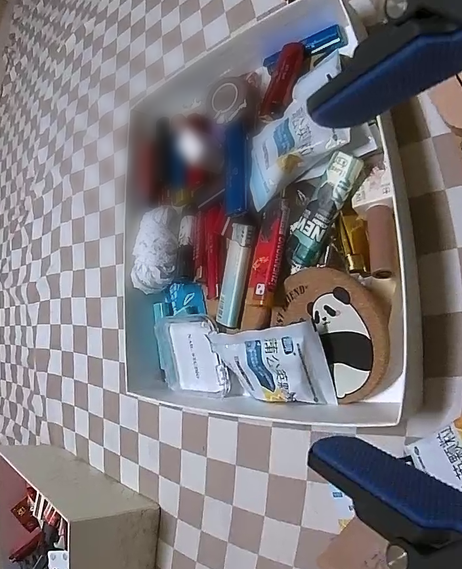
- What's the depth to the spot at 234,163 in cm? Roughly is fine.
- Approx. 31 centimeters
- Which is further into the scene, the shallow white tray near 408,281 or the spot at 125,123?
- The spot at 125,123
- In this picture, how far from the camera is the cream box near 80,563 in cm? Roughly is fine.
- Approx. 31 centimeters
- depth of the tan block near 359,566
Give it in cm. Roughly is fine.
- Approx. 21 centimeters
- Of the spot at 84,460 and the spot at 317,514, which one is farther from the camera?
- The spot at 84,460
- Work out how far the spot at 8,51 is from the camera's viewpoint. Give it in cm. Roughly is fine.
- Approx. 99 centimeters
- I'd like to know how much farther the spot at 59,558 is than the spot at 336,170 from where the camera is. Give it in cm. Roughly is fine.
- Approx. 15 centimeters
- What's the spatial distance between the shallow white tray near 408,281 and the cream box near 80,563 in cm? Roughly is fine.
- Approx. 39 centimeters
